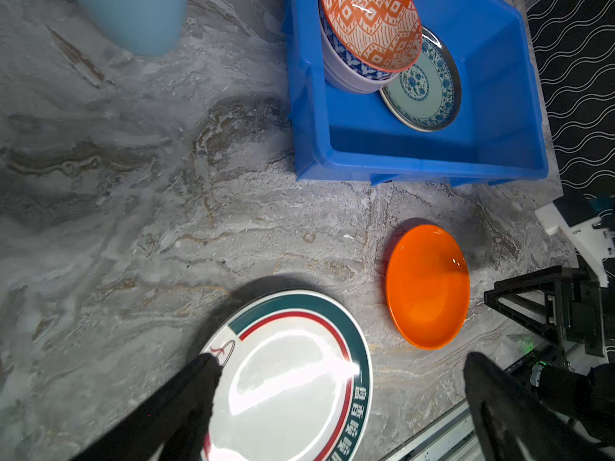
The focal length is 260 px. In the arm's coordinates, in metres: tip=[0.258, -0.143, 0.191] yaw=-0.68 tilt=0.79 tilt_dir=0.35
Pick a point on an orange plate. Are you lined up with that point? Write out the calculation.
Orange plate: pixel (427, 286)
Spot straight below the gripper: (256, 310)
Offset right in the picture ≈ 0.231 m
Offset up in the picture ≈ 0.013 m
Picture right, in the arm's axes = (cos(yaw), sin(yaw)) = (cos(-0.68), sin(-0.68)) = (0.778, -0.629)
Picture up, in the arm's axes = (-sin(yaw), cos(yaw)) = (0.629, 0.778)
Move = offset right × picture right + offset up × picture up = 0.231 × (0.778, -0.629) + 0.013 × (0.629, 0.778) = (0.188, -0.135) m
Target = tip + move = (0.258, -0.143) + (0.188, -0.135) = (0.446, -0.278) m
Length of the move = √(0.188² + (-0.135)²) = 0.231 m
Lined up (within 0.02 m)? 0.231 ≥ 0.02, so no
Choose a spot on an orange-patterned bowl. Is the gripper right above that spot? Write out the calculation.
Orange-patterned bowl: pixel (375, 28)
Spot straight below the gripper: (256, 310)
Offset right in the picture ≈ 0.113 m
Offset up in the picture ≈ 0.296 m
Picture right, in the arm's axes = (cos(yaw), sin(yaw)) = (cos(-0.68), sin(-0.68)) = (0.778, -0.629)
Picture up, in the arm's axes = (-sin(yaw), cos(yaw)) = (0.629, 0.778)
Move = offset right × picture right + offset up × picture up = 0.113 × (0.778, -0.629) + 0.296 × (0.629, 0.778) = (0.274, 0.159) m
Target = tip + move = (0.258, -0.143) + (0.274, 0.159) = (0.532, 0.016) m
Length of the move = √(0.274² + 0.159²) = 0.317 m
Lined up (within 0.02 m)? 0.317 ≥ 0.02, so no
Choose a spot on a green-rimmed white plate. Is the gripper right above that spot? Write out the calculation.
Green-rimmed white plate: pixel (292, 396)
Spot straight below the gripper: (256, 310)
Offset right in the picture ≈ 0.041 m
Offset up in the picture ≈ -0.078 m
Picture right, in the arm's axes = (cos(yaw), sin(yaw)) = (cos(-0.68), sin(-0.68)) = (0.778, -0.629)
Picture up, in the arm's axes = (-sin(yaw), cos(yaw)) = (0.629, 0.778)
Move = offset right × picture right + offset up × picture up = 0.041 × (0.778, -0.629) + (-0.078) × (0.629, 0.778) = (-0.017, -0.086) m
Target = tip + move = (0.258, -0.143) + (-0.017, -0.086) = (0.241, -0.229) m
Length of the move = √((-0.017)² + (-0.086)²) = 0.088 m
Lined up (within 0.02 m)? 0.088 ≥ 0.02, so no
